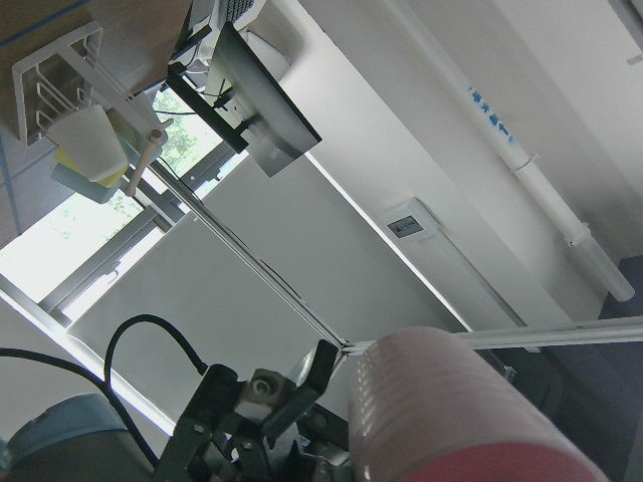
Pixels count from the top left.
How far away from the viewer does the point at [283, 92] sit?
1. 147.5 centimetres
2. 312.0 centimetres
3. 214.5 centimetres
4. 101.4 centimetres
4

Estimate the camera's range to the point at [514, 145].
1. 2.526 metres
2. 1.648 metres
1

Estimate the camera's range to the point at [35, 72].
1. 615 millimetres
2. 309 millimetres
1

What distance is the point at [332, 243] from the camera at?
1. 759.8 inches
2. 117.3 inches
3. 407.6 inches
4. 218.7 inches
2

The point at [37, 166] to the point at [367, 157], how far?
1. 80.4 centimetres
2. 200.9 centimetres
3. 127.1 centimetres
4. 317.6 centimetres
2

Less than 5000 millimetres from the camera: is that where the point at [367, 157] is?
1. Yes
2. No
1

